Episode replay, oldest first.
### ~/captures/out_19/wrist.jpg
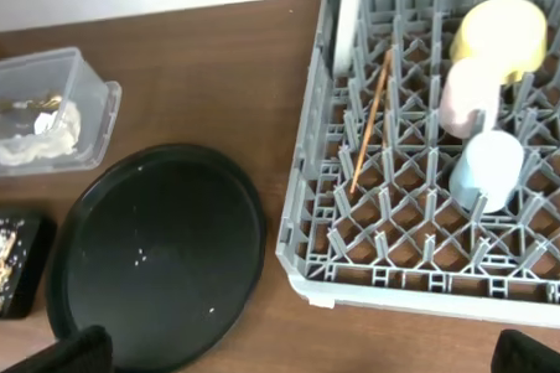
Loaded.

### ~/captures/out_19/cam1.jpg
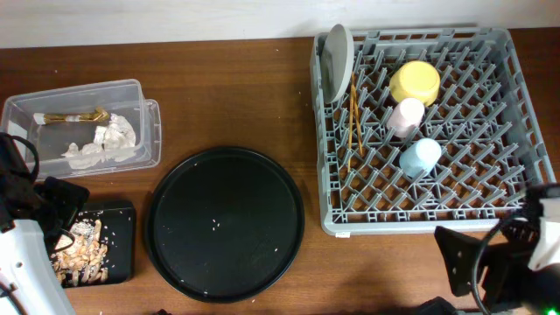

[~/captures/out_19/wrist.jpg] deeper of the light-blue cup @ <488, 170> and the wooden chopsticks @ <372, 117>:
wooden chopsticks
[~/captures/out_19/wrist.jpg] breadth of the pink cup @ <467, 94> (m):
0.064
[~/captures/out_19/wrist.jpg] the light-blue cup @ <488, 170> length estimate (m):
0.098
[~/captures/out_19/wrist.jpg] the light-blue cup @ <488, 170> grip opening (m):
0.069
